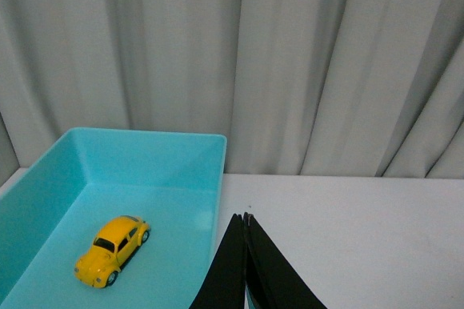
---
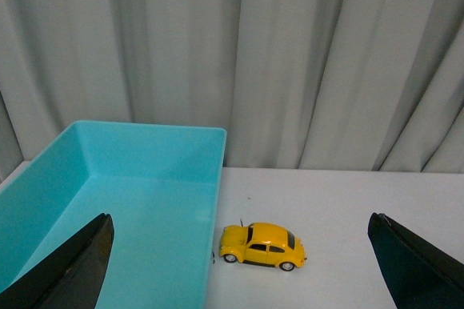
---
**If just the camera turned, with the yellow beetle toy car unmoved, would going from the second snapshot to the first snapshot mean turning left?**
No

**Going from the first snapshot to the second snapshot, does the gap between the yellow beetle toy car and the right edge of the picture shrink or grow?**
Shrink

